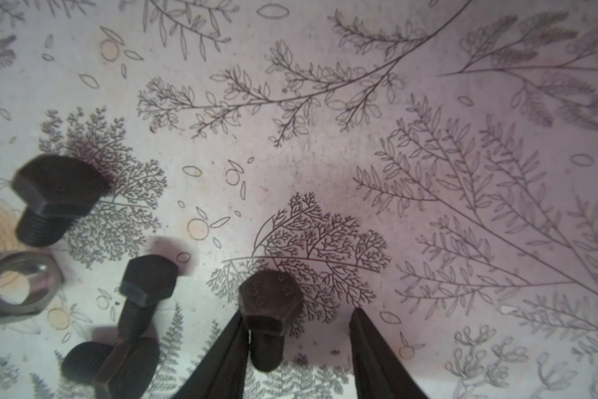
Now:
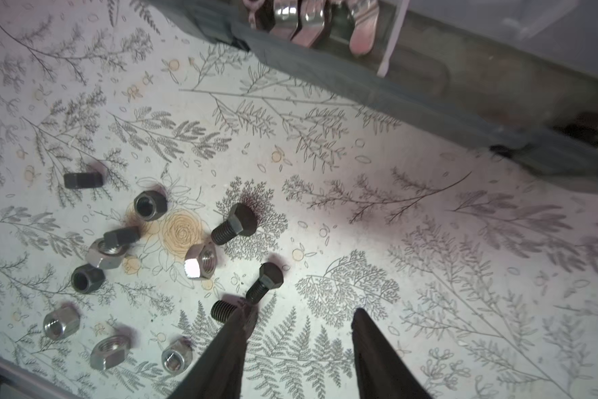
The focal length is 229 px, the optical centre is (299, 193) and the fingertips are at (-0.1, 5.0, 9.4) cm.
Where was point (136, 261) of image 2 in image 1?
out of view
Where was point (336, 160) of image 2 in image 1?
[222, 27]
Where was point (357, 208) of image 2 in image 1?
[283, 113]
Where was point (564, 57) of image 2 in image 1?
out of view
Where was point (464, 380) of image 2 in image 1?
[519, 368]
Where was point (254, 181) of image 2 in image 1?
[84, 110]
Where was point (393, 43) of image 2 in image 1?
out of view
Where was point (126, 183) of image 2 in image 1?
out of view
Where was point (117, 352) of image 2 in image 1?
out of view
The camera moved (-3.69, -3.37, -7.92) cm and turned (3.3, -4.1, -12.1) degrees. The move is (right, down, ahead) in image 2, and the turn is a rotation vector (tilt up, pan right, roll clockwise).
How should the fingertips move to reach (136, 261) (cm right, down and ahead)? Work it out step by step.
Match in image 1: out of view, so can't triangulate
Estimated depth: about 20.0 cm
Right of the camera: about -14.3 cm
Down from the camera: about 5.6 cm
Offset = (right, down, depth) - fingertips = (-14.3, 5.6, 20.0) - (-0.1, 5.0, 9.4) = (-14.2, 0.6, 10.6) cm
Would closing now pinch that exact spot? no
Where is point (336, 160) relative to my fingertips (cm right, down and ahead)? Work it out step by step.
Match in image 1: (222, 27)
Lens distortion: small
With the camera's turn undone = (222, 27) rotated by (-3.3, 4.1, 12.1) degrees = (275, 39)
Parallax in y = 39 - 160 = -121 px
Pixels from centre = 39 - 193 = -154 px
Depth = (focal length * move down - pixels from centre * move ahead) / parallax = (229 * (-3.37) - (-154) * (-7.92)) / (-121) = (-771.73 - 1219.68) / (-121) = -1991.41 / (-121) = 16.5 cm
Right of the camera: about 2.6 cm
Down from the camera: about -2.2 cm
Offset = (right, down, depth) - fingertips = (2.6, -2.2, 16.5) - (-0.1, 5.0, 9.4) = (2.7, -7.2, 7.1) cm
Would closing now pinch that exact spot? no
